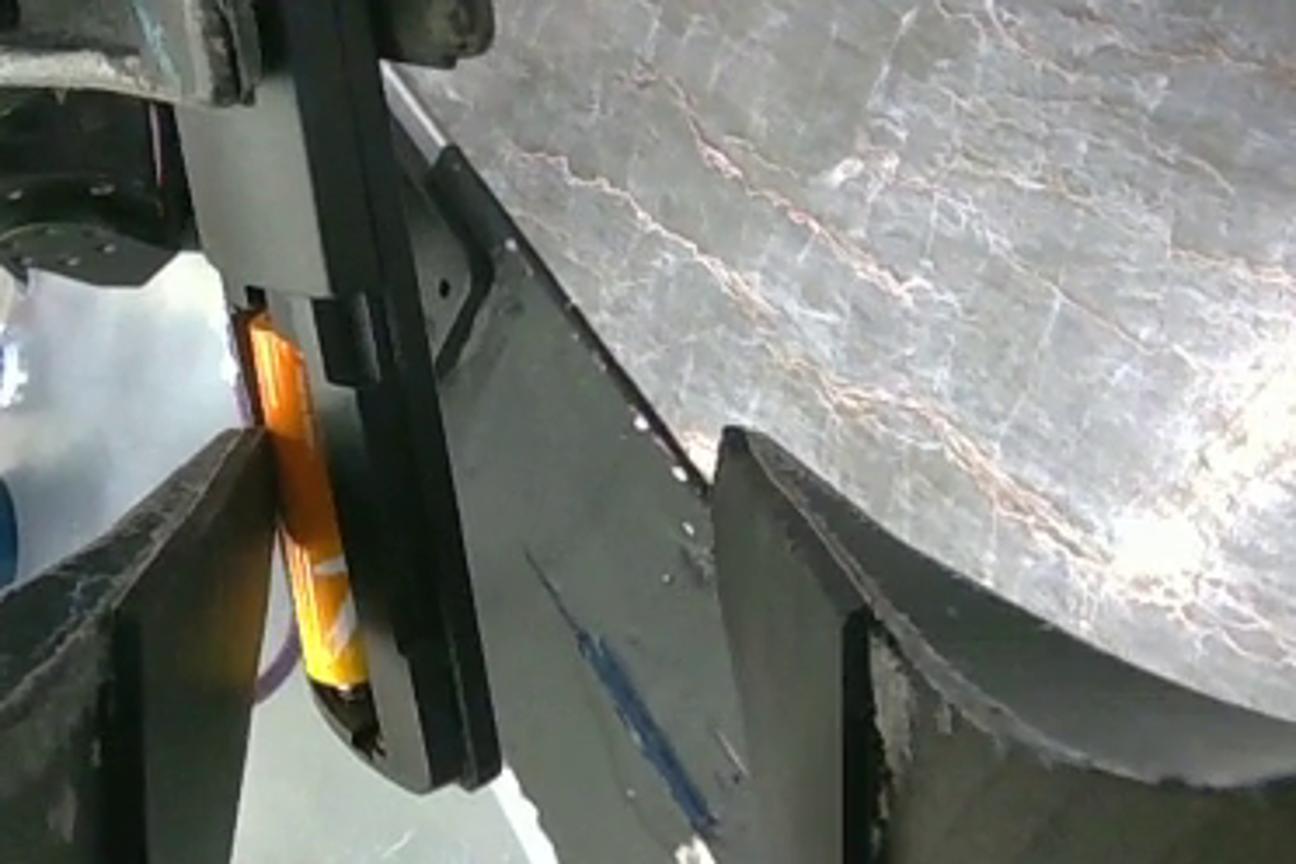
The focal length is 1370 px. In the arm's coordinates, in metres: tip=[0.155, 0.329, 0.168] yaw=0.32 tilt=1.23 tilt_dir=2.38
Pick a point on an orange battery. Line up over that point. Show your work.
Orange battery: at (325, 607)
Going straight down, the gripper lands at: (488, 454)
Error right in the image ≈ -0.009 m
Error up in the image ≈ -0.016 m
Image right, in the arm's axes = (cos(yaw), sin(yaw)) = (cos(0.32), sin(0.32)) = (0.949, 0.315)
Image up, in the arm's axes = (-sin(yaw), cos(yaw)) = (-0.315, 0.949)
Move = error right × image right + error up × image up = -0.009 × (0.949, 0.315) + (-0.016) × (-0.315, 0.949) = (-0.004, -0.018) m
Goal = tip + move = (0.155, 0.329) + (-0.004, -0.018) = (0.151, 0.311) m
Length of the move = √((-0.004)² + (-0.018)²) = 0.018 m
Lined up to begin with (within 0.02 m)? 0.018 < 0.02, so yes
